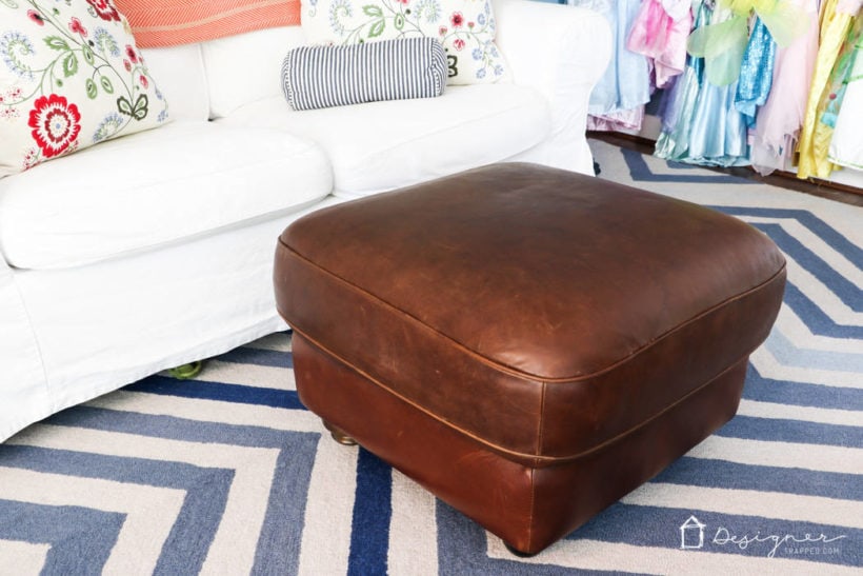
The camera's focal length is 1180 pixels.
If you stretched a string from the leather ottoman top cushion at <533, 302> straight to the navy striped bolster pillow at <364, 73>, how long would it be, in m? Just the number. 1.23
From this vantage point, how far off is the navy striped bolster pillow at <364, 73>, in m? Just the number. 2.98
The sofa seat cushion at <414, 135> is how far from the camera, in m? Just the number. 2.78
